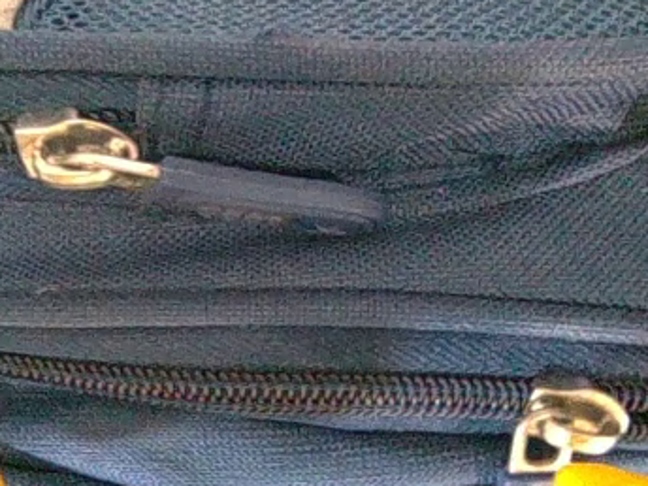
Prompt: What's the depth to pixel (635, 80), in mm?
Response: 88

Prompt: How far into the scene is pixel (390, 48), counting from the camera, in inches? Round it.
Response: 3

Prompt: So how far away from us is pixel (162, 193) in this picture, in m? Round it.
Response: 0.09

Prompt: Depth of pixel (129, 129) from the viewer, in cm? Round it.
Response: 8

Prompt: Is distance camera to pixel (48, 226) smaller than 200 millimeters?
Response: Yes

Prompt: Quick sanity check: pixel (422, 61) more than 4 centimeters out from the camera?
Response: Yes

